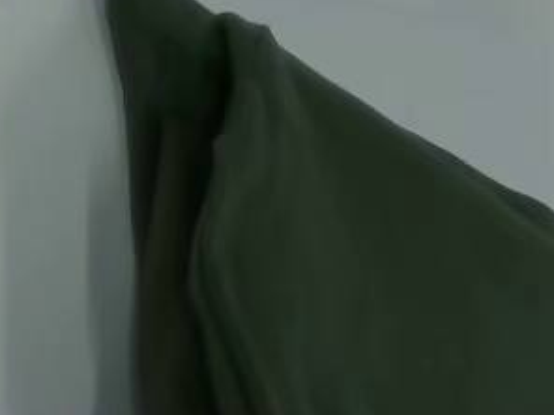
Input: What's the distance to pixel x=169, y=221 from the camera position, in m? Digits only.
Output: 0.259
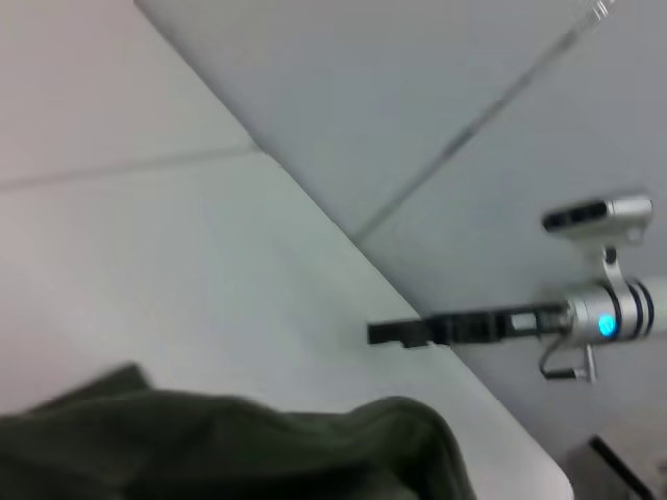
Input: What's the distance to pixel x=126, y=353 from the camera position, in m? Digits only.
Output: 0.436
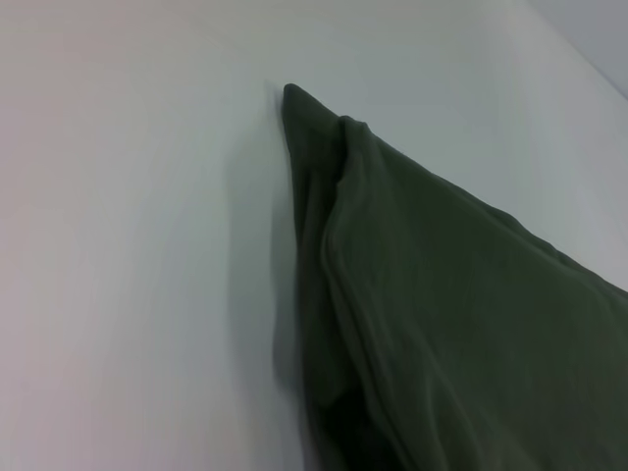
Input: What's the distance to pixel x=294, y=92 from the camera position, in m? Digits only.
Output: 0.310
